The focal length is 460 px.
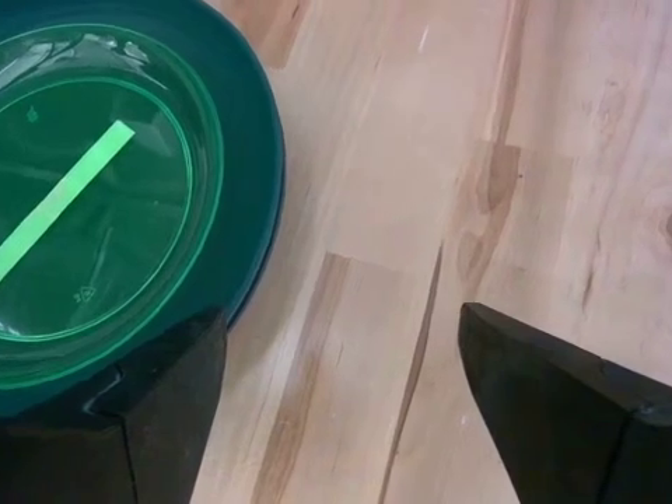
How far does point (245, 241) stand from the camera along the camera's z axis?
0.16m

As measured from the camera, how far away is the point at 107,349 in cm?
15.8

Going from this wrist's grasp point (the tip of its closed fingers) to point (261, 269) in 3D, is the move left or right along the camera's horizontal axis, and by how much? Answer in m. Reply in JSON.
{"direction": "left", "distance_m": 0.031}

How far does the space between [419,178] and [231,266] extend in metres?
0.09

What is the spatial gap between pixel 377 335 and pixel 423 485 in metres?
0.05

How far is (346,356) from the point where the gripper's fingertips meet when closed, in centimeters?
6.7

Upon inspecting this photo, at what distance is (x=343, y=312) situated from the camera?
178 mm

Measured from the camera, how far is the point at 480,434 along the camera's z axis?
0.16 meters

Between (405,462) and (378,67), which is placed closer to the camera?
(405,462)

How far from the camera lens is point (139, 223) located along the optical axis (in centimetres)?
18.6

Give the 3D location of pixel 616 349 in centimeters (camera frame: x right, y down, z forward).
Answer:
(10.0, 3.5, 16.7)

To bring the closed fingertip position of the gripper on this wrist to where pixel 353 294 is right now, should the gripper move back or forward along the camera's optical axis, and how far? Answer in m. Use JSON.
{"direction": "forward", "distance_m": 0.070}

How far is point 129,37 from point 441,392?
199 millimetres

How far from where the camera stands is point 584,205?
0.18 metres

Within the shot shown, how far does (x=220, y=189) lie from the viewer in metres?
0.17

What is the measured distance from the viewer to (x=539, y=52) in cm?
20.4

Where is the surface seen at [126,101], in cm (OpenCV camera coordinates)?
(-9.5, -6.8, 20.1)

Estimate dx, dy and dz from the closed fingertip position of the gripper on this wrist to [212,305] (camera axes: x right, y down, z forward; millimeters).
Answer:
(-47, 0, 43)

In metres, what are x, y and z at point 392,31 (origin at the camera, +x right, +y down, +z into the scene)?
(0.026, -0.103, 0.213)

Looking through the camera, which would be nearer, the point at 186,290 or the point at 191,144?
the point at 186,290

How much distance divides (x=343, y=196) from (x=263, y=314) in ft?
0.19

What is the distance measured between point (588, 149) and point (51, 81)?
239 mm

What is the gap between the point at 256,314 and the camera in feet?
0.59

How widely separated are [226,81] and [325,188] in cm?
5.9
